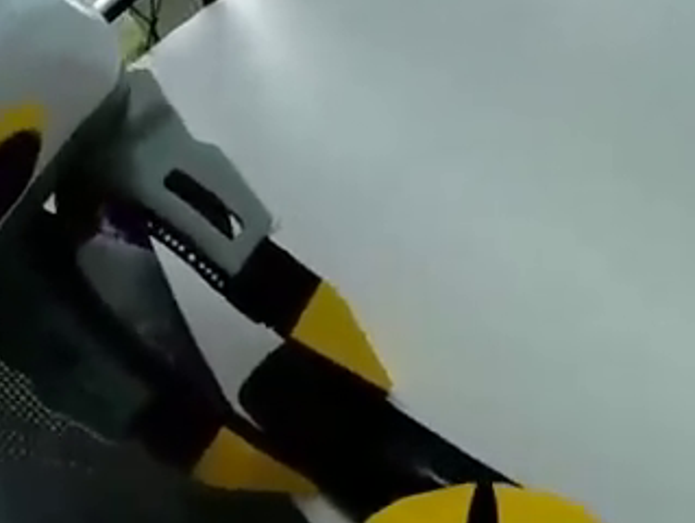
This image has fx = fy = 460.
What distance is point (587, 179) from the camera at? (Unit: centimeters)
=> 18.0 centimeters
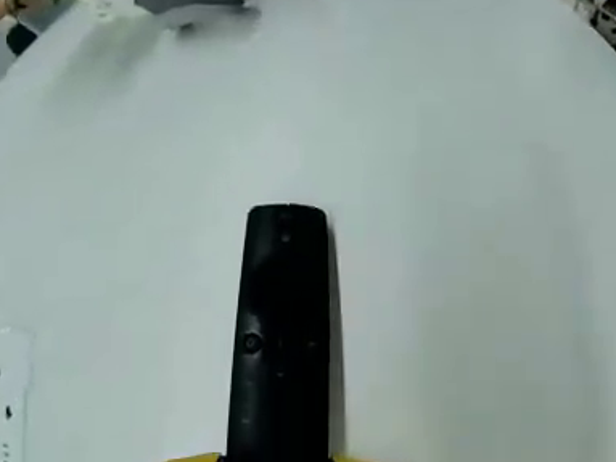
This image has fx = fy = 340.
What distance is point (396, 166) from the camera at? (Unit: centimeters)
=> 18.6 centimeters
